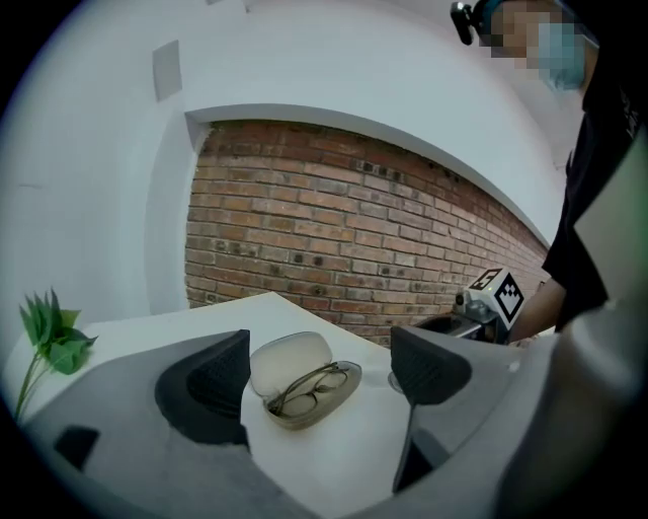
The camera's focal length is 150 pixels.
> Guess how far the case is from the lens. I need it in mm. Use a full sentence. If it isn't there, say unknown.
From the viewpoint of this photo, the case is 190 mm away.
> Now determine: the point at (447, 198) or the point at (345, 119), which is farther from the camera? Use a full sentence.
Given the point at (447, 198) and the point at (345, 119), the farther one from the lens is the point at (447, 198).
